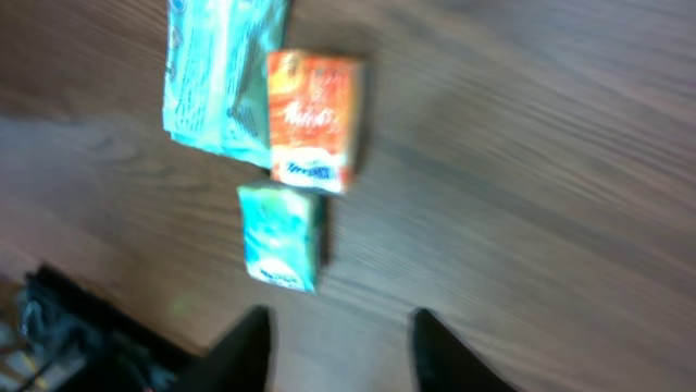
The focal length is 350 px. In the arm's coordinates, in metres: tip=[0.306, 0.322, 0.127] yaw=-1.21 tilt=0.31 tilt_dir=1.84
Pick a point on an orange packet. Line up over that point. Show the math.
Orange packet: at (315, 81)
Spot straight below the gripper: (413, 169)
Offset right in the image ≈ -0.051 m
Offset up in the image ≈ 0.051 m
Image right, in the arm's axes = (cos(yaw), sin(yaw)) = (cos(-1.21), sin(-1.21)) = (0.353, -0.936)
Image up, in the arm's axes = (-sin(yaw), cos(yaw)) = (0.936, 0.353)
Move = offset right * image right + offset up * image up = -0.051 * (0.353, -0.936) + 0.051 * (0.936, 0.353) = (0.030, 0.066) m
Target = tip + move = (0.306, 0.322) + (0.030, 0.066) = (0.336, 0.388) m
Length of the move = sqrt(0.030^2 + 0.066^2) = 0.072 m
Lined up to begin with (within 0.02 m)? 0.072 >= 0.02, so no
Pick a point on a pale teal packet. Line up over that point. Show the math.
Pale teal packet: at (225, 32)
Spot straight below the gripper: (413, 169)
Offset right in the image ≈ -0.104 m
Offset up in the image ≈ 0.076 m
Image right, in the arm's axes = (cos(yaw), sin(yaw)) = (cos(-1.21), sin(-1.21)) = (0.353, -0.936)
Image up, in the arm's axes = (-sin(yaw), cos(yaw)) = (0.936, 0.353)
Move = offset right * image right + offset up * image up = -0.104 * (0.353, -0.936) + 0.076 * (0.936, 0.353) = (0.034, 0.124) m
Target = tip + move = (0.306, 0.322) + (0.034, 0.124) = (0.340, 0.446) m
Length of the move = sqrt(0.034^2 + 0.124^2) = 0.129 m
Lined up to begin with (within 0.02 m)? 0.129 >= 0.02, so no
